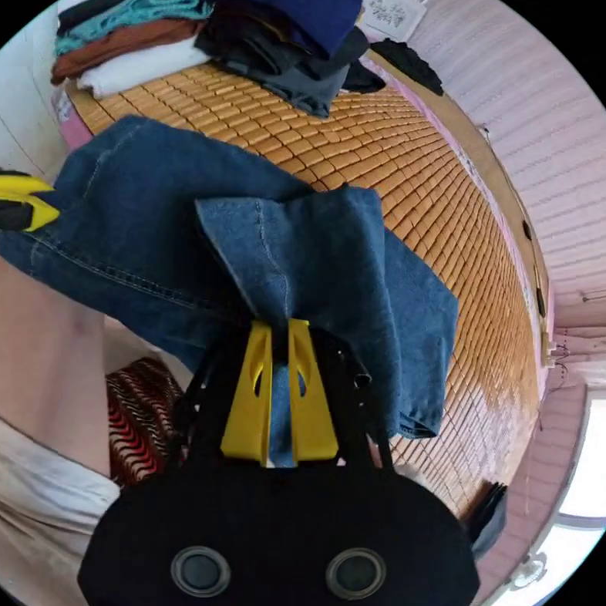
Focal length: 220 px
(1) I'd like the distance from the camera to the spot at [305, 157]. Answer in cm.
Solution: 24.7 cm
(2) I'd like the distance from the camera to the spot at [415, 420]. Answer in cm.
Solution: 21.7 cm
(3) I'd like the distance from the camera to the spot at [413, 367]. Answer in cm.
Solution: 23.3 cm
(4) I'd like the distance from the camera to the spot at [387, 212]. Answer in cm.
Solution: 28.5 cm
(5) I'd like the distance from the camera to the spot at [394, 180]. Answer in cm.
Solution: 31.2 cm
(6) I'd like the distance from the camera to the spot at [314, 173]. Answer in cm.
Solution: 24.8 cm
